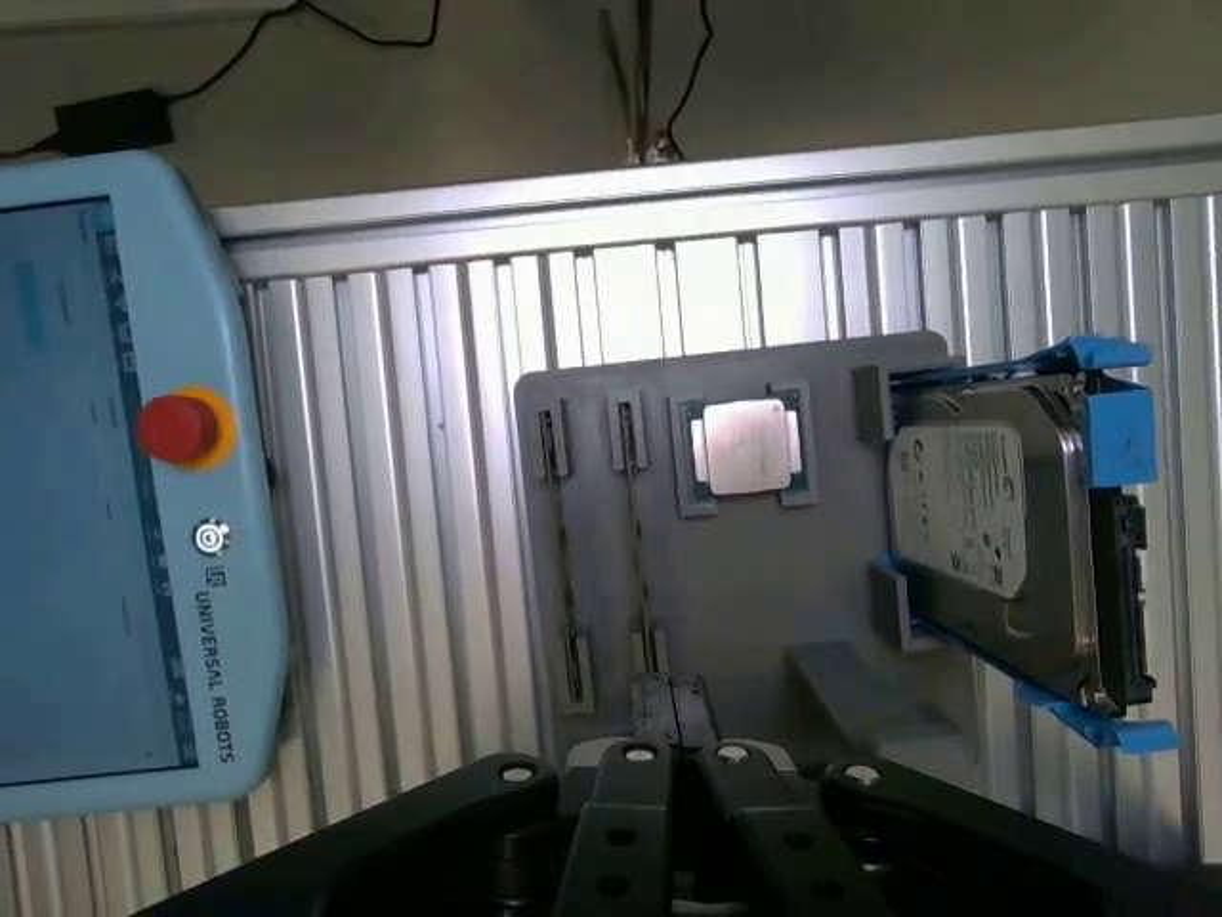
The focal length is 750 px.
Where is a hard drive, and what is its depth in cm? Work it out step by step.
Position in the image: (1012, 543)
Endpoints: (1010, 379), (1025, 681)
Size in pixels = √((1025 - 1010)² + (681 - 379)²) = 302 px
Physical size ≈ 10.1 cm
Depth = focal length × physical size / size in pixels = 750 × 10.1 / 302 = 25.1 cm
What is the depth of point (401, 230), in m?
0.37
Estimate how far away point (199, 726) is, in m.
0.34
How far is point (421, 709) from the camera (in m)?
0.38
